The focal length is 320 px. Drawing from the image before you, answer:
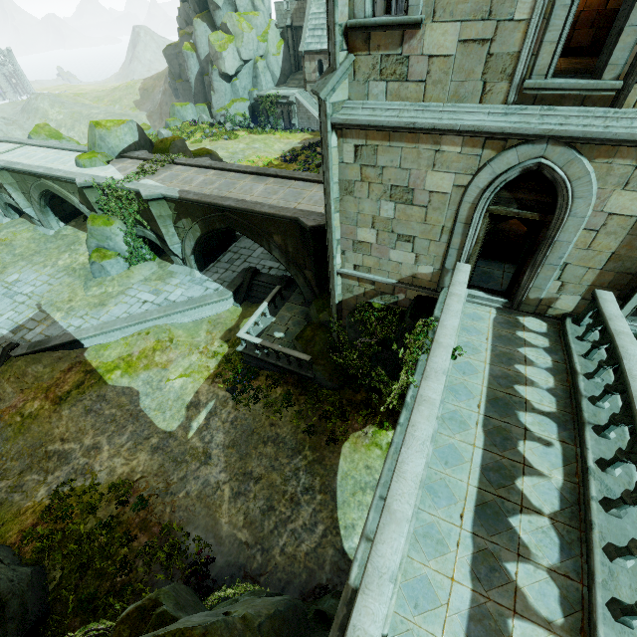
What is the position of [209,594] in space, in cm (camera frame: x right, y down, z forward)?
(-334, 847, 977)

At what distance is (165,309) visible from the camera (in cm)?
1731

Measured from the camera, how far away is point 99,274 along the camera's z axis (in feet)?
63.6

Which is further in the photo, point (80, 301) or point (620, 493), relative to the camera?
point (80, 301)

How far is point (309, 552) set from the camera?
1049cm

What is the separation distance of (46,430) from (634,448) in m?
19.7

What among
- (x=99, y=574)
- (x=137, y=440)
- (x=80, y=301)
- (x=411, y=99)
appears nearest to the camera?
(x=411, y=99)

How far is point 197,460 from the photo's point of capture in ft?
42.4

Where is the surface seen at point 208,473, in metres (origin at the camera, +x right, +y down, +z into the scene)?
(-4.33, 6.10, 12.55)

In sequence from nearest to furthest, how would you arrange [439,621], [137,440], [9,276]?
[439,621], [137,440], [9,276]

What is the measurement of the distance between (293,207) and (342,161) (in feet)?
18.7

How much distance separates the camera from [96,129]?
19703 millimetres

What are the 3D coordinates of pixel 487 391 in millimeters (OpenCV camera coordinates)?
(3662, 1588, 6914)

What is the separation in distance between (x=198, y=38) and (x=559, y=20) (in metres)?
51.2

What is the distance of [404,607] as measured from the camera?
4.77 meters

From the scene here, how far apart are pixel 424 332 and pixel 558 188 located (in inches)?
160

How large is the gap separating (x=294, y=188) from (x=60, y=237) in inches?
783

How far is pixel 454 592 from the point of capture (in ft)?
15.7

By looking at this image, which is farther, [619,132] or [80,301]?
[80,301]

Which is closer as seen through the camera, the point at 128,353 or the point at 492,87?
the point at 492,87

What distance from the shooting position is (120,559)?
10.7 metres

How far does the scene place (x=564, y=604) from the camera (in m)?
4.58

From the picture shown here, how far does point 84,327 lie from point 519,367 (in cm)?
1940
